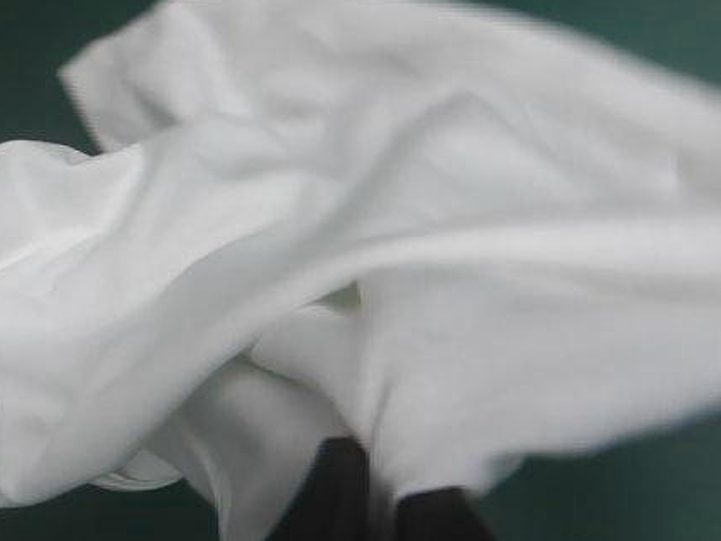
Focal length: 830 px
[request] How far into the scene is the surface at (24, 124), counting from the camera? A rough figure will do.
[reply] 380mm.
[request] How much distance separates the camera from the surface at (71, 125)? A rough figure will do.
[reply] 375mm.
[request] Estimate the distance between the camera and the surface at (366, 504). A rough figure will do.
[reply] 101mm.
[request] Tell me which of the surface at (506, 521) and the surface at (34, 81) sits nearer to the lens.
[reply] The surface at (506, 521).
